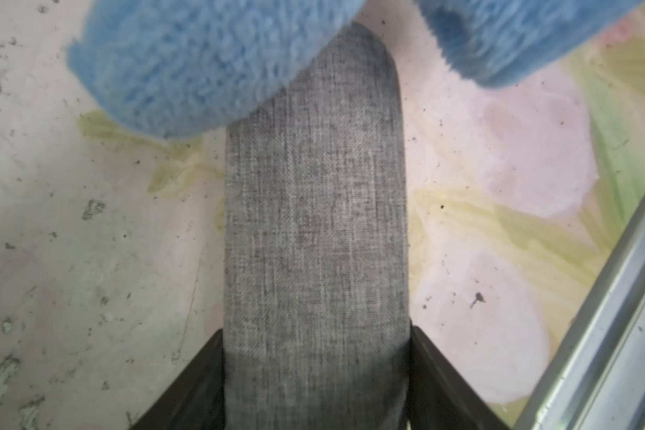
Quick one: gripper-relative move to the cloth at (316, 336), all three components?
Approximately 1 mm to the left, 17 mm up and 9 mm back.
